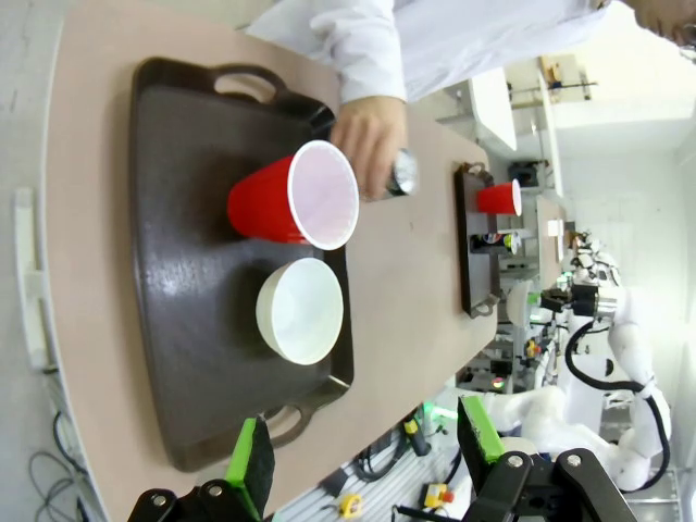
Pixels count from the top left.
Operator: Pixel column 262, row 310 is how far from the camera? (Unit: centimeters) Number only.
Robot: 39.7
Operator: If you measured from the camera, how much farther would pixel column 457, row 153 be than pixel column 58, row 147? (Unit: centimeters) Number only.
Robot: 70.6
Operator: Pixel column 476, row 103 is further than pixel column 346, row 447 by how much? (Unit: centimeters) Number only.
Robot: 69.2
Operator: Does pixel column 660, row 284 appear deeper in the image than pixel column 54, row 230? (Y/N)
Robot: Y
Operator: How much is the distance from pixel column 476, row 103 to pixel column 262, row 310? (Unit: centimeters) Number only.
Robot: 120.8
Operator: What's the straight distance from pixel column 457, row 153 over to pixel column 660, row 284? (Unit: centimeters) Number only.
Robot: 523.6
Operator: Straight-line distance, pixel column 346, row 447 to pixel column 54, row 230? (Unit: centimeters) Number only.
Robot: 49.5
